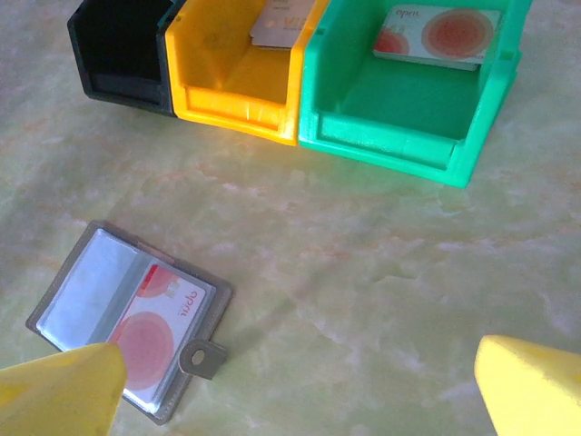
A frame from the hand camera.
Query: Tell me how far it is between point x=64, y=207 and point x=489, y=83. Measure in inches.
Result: 14.6
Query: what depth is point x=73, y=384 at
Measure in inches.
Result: 2.9
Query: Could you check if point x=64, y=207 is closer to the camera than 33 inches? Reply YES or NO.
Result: YES
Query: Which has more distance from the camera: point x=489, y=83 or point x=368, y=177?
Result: point x=368, y=177
